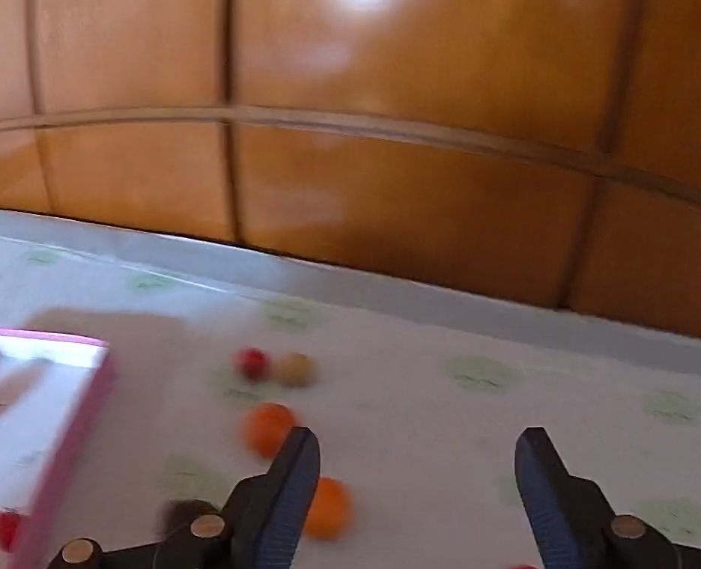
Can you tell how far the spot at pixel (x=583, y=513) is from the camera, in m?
about 0.070 m

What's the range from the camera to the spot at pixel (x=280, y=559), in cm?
about 7.8 cm

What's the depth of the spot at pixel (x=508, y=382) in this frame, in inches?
about 14.2 in

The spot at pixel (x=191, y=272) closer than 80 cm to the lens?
yes

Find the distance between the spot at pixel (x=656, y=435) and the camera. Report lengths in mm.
about 304 mm

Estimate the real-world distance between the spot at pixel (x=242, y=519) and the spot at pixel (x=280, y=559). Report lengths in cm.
about 1.1 cm

